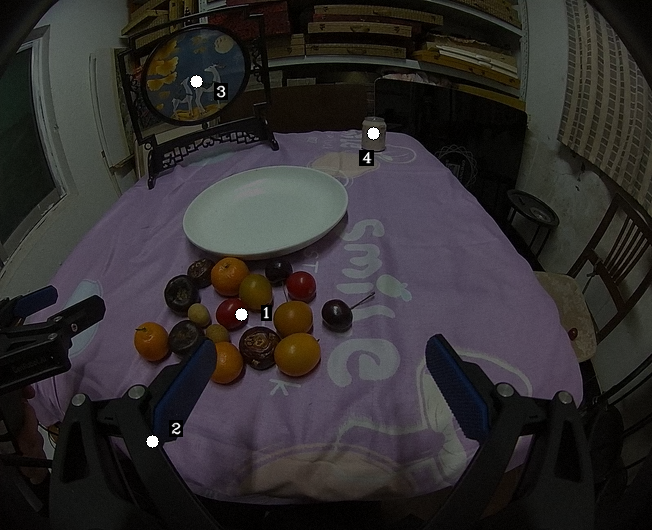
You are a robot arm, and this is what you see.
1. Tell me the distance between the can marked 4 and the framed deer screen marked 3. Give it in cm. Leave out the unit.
50.4
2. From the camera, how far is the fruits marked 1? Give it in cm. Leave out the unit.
23.6
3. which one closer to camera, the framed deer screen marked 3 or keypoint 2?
keypoint 2
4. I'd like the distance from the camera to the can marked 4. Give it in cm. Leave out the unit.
57.3
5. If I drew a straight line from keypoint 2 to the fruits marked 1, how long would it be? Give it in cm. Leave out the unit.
19.8
